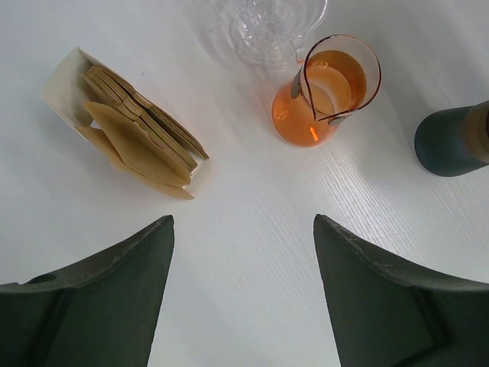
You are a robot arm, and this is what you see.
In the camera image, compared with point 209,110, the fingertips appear lower.
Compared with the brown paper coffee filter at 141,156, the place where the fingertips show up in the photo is lower.
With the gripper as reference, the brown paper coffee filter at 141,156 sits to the left.
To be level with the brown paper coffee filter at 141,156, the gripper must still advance 13.0 centimetres.
